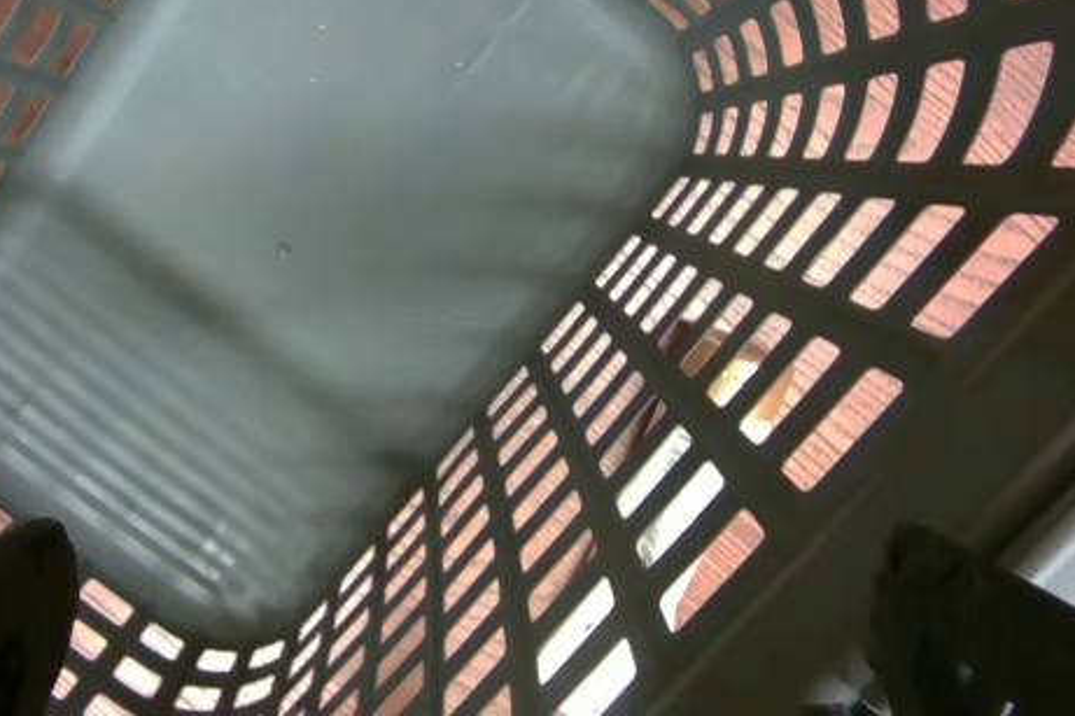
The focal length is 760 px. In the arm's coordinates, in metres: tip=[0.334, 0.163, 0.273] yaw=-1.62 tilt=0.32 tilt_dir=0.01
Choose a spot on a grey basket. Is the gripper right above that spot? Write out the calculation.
Grey basket: pixel (866, 332)
Where the gripper would land: (471, 293)
Error right in the picture ≈ 0.082 m
Error up in the picture ≈ 0.019 m (measured in the arm's xy plane; from this camera angle, the point appears below the landing spot)
Picture right, in the arm's axes = (cos(yaw), sin(yaw)) = (cos(-1.62), sin(-1.62)) = (-0.049, -0.999)
Picture up, in the arm's axes = (-sin(yaw), cos(yaw)) = (0.999, -0.049)
Move = error right × picture right + error up × picture up = 0.082 × (-0.049, -0.999) + 0.019 × (0.999, -0.049) = (0.015, -0.083) m
Target = tip + move = (0.334, 0.163) + (0.015, -0.083) = (0.349, 0.080) m
Distance to move = √(0.015² + (-0.083)²) = 0.084 m
Lined up (within 0.02 m)? 0.084 ≥ 0.02, so no
